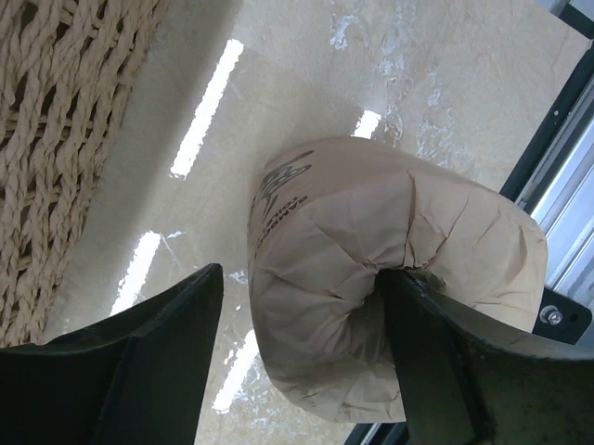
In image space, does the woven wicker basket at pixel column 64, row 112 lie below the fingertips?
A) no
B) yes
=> A)
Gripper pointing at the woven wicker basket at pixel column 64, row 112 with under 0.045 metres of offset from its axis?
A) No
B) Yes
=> A)
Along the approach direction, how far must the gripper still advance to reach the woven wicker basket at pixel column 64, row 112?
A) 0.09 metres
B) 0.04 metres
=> B)
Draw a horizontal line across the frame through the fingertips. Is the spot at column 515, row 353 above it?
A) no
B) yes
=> A)
